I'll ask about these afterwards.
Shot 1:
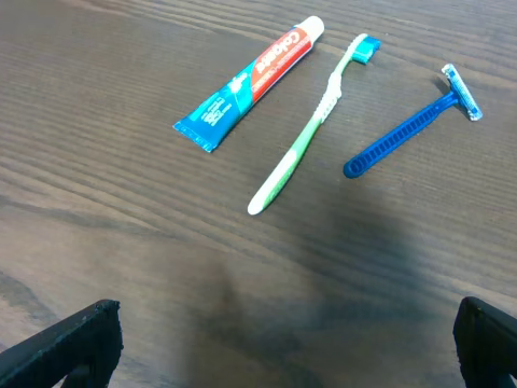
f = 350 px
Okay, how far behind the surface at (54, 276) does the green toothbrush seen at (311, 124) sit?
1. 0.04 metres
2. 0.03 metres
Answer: 1
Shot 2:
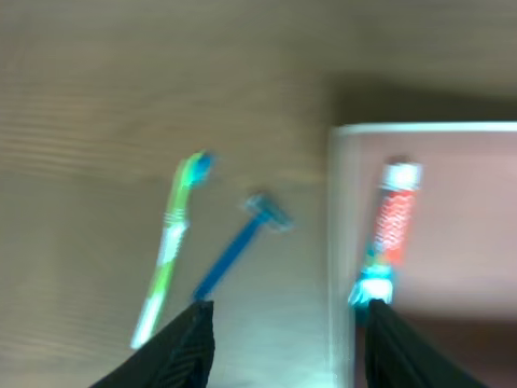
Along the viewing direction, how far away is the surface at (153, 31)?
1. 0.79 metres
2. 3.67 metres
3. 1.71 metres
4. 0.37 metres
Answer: 4
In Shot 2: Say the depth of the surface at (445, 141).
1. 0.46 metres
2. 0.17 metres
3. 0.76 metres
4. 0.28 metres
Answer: 4
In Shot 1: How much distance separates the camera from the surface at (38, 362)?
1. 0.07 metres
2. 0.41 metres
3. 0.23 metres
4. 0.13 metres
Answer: 1
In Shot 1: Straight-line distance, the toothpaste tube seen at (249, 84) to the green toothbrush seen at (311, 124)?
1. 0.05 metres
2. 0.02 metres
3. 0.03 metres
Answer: 1
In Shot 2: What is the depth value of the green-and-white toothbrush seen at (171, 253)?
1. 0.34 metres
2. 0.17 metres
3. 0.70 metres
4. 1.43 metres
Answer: 1
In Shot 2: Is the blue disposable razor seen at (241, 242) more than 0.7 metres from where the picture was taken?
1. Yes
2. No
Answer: 2
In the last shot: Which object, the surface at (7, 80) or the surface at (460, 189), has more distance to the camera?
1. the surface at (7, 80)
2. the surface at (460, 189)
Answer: 1
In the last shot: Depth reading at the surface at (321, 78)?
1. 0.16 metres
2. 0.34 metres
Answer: 2
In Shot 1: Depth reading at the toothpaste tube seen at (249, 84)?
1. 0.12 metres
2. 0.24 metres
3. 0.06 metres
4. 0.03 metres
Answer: 2
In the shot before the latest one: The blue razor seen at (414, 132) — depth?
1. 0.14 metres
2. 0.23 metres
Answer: 2
